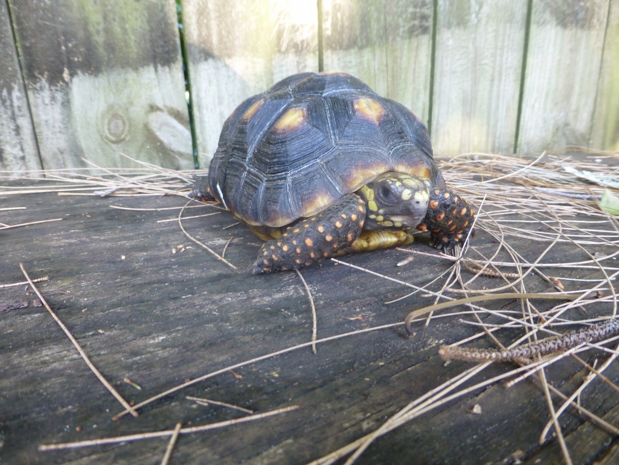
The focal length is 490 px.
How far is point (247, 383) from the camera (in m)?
0.231
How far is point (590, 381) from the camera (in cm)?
22.8
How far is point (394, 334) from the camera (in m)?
0.263
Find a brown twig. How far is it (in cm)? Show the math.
Location: (163, 433)
Edges: (40, 450), (300, 407)
Span in the image = √((300 − 40)² + (450 − 407)²) = 264 px
True span ≈ 11.0 cm
Depth = focal length × true span ÷ span in the image = 490 × 11.0 ÷ 264 = 20.4 cm
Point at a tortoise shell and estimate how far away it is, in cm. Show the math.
Location: (313, 147)
Edges: (210, 171), (422, 123)
Span in the image = √((422 − 210)² + (171 − 123)²) = 217 px
True span ≈ 16.4 cm
Depth = focal length × true span ÷ span in the image = 490 × 16.4 ÷ 217 = 37.0 cm
